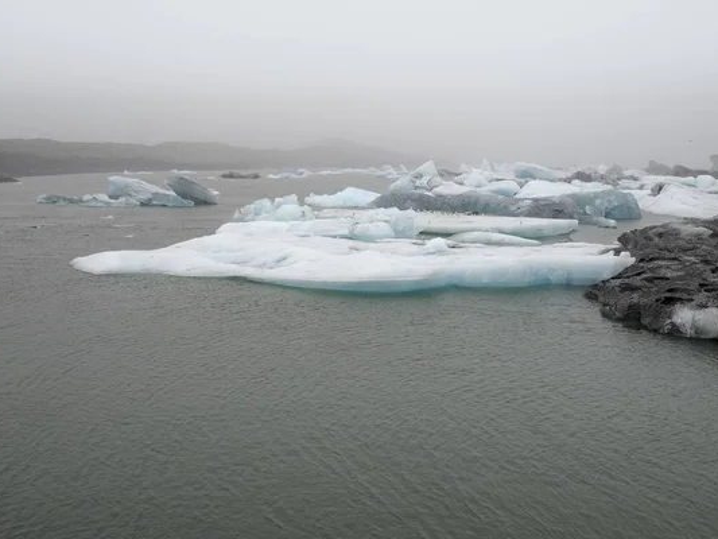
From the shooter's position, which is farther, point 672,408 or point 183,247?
point 183,247

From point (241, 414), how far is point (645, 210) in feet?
116

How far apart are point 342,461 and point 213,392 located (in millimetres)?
2882

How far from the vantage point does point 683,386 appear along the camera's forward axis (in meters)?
10.3

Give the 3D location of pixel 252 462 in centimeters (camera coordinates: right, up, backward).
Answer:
(-128, -232, -752)

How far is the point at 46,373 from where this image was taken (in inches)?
403

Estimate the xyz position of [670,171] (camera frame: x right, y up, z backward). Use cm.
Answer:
(3790, 1190, -7597)

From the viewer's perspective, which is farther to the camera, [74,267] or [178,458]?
[74,267]

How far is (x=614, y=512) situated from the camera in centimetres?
664

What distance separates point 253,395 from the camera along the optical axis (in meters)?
9.51

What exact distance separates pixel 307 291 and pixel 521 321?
17.7 feet

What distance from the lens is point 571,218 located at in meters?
30.0

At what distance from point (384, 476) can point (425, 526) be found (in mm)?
1001

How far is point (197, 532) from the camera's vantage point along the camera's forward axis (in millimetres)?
6204

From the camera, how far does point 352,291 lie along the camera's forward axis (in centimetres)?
1599

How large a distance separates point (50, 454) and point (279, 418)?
288 cm

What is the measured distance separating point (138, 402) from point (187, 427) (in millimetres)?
1223

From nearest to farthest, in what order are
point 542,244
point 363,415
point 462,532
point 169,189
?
point 462,532
point 363,415
point 542,244
point 169,189

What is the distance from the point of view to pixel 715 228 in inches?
700

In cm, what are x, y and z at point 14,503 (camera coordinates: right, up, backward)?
(-364, -247, -664)

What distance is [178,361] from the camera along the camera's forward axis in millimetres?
10914

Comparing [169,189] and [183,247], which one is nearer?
[183,247]

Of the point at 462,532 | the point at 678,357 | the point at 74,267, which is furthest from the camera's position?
the point at 74,267
